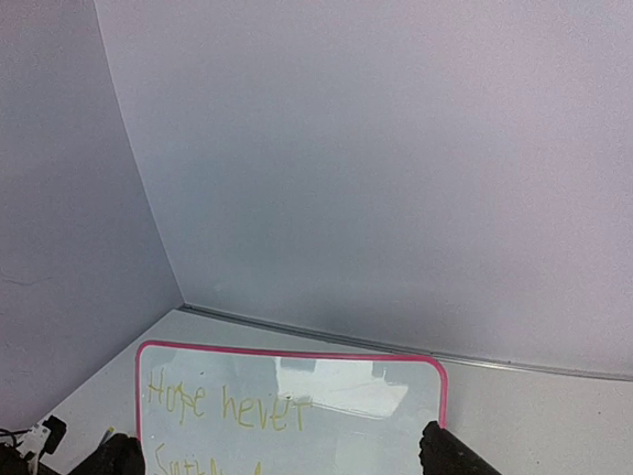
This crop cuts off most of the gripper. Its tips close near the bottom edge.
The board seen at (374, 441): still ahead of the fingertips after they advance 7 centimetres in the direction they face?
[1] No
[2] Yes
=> 2
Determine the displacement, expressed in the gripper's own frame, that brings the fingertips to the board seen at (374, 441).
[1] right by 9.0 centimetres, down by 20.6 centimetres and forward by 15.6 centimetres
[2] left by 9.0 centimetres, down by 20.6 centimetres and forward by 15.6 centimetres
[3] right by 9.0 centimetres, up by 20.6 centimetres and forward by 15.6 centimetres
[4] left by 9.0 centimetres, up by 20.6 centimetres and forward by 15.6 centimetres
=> 1
